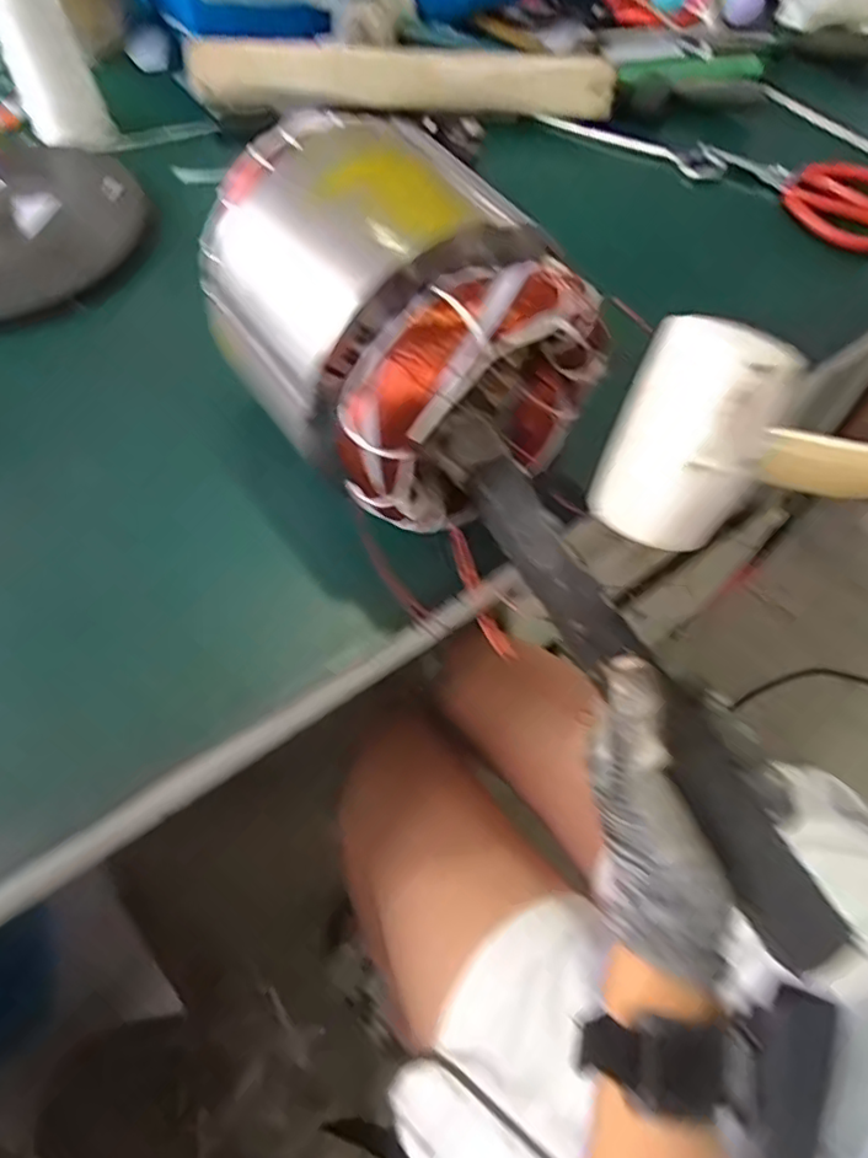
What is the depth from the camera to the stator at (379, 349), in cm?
33.4
